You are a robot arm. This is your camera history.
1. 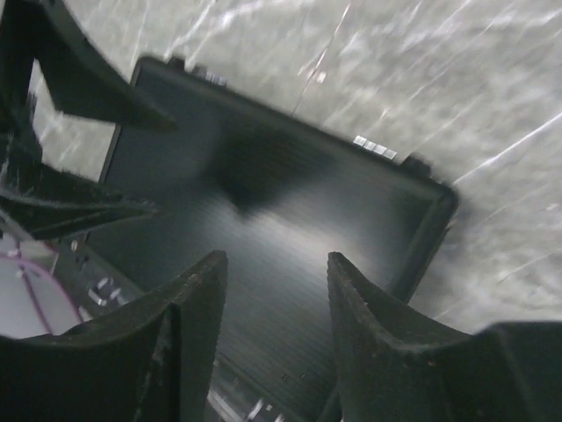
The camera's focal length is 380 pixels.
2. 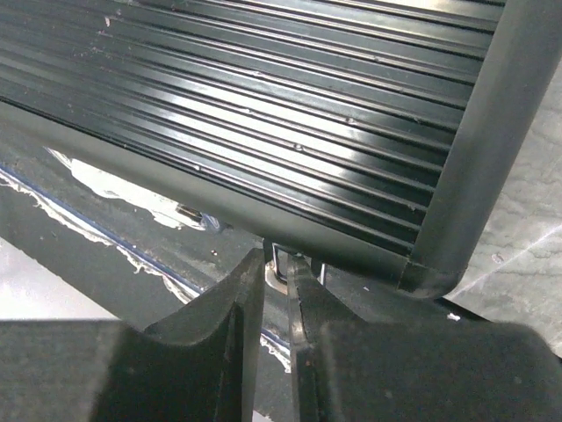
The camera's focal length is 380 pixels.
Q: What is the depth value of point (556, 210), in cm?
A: Roughly 13.1 cm from the viewpoint.
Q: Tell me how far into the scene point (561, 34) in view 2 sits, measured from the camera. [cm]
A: It's 7.2 cm away.
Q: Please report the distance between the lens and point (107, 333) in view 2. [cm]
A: I'd say 3.4 cm.
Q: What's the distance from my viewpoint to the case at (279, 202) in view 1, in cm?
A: 28.0 cm, roughly.
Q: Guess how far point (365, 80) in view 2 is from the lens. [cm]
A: I'd estimate 8.6 cm.
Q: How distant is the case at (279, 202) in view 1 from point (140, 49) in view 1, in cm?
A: Around 27.7 cm.
